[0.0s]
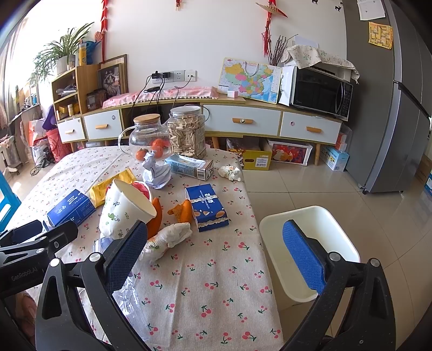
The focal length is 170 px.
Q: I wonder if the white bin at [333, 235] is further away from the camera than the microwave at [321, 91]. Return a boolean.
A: false
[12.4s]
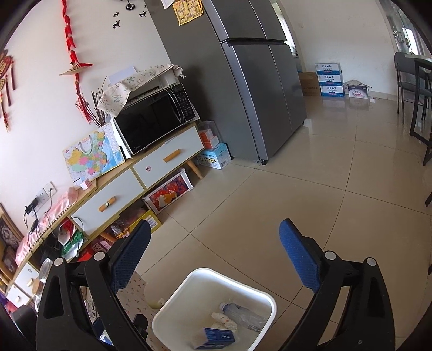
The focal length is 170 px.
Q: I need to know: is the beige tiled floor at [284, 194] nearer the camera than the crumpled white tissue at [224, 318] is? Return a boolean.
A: false
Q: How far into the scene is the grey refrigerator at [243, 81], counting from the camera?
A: 79.2 cm
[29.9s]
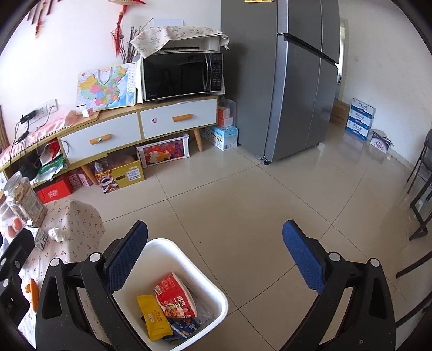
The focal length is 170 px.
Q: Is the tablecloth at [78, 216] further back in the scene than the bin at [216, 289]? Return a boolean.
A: true
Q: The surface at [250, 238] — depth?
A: 64.0 cm
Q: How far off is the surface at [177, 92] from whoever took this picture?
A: 79.3 cm
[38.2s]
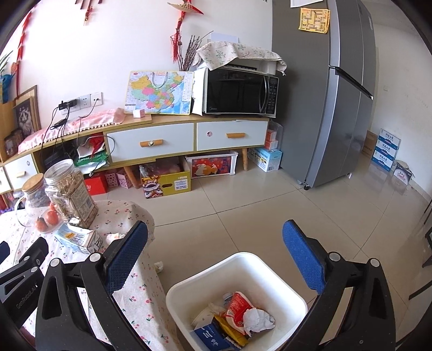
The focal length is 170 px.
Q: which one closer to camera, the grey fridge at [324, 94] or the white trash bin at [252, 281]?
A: the white trash bin
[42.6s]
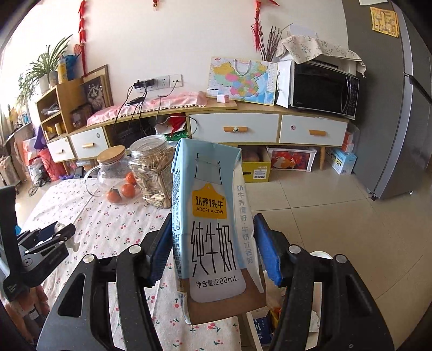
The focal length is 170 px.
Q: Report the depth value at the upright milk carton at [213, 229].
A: 9.5 cm
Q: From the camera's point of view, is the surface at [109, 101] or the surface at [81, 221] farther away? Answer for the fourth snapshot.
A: the surface at [109, 101]
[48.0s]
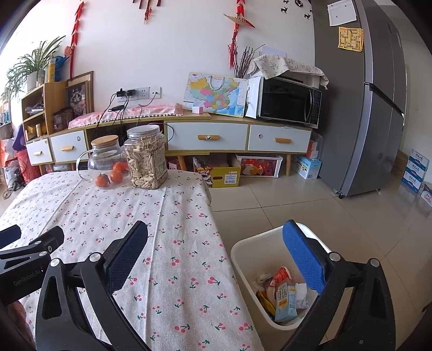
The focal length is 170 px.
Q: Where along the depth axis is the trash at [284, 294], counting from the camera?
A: 32.2 cm
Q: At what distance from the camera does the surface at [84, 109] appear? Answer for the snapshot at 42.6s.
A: 89.7 cm
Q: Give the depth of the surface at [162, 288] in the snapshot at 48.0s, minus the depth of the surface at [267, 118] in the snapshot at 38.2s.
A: -82.7 cm
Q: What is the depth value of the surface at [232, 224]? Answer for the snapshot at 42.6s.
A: 10.3 cm
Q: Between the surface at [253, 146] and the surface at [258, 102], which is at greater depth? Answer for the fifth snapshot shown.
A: the surface at [253, 146]
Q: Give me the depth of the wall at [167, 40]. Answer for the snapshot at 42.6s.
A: 77.9 cm
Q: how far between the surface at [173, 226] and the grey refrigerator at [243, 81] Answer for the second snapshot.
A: 91.0 cm
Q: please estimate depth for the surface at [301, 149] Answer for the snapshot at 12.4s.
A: 106.8 cm
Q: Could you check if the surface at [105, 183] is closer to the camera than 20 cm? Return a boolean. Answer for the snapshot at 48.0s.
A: false
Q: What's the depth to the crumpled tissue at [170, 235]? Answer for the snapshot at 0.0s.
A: 22.9 cm
